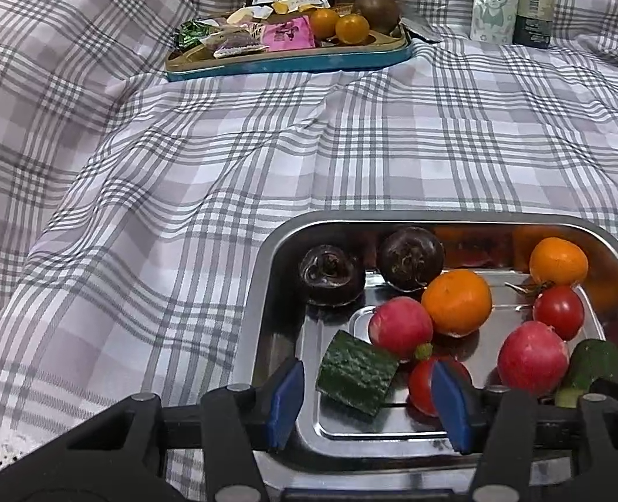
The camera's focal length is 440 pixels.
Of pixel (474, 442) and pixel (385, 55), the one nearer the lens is pixel (474, 442).
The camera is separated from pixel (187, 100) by forty-six centimetres.
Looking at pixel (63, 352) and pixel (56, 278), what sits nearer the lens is pixel (63, 352).
